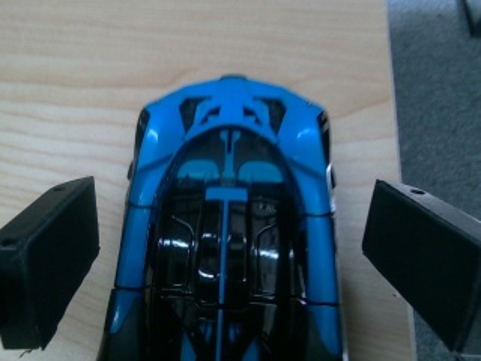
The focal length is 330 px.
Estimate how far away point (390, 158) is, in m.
0.13
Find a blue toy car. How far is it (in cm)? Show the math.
Position in the image: (226, 289)
Edges: (124, 217), (332, 218)
Size in the image = √((332 - 124)² + (218 - 217)²) = 208 px
Physical size ≈ 5.3 cm
Depth = focal length × physical size / size in the image = 330 × 5.3 / 208 = 8.4 cm
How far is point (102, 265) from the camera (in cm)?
11.9
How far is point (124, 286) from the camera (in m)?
0.08
